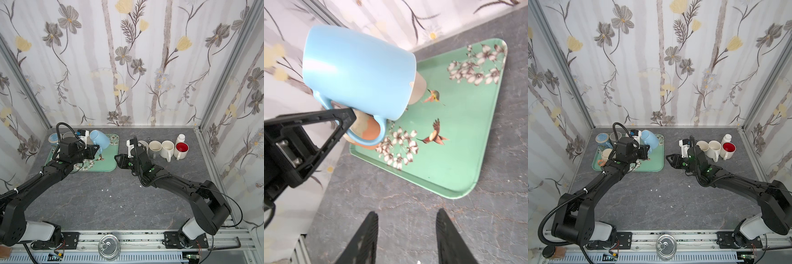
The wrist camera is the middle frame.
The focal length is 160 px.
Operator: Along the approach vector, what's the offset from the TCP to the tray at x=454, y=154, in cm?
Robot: 17.9 centimeters
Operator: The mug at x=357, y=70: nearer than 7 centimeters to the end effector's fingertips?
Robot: No
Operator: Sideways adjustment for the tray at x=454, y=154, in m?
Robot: 0.094 meters right
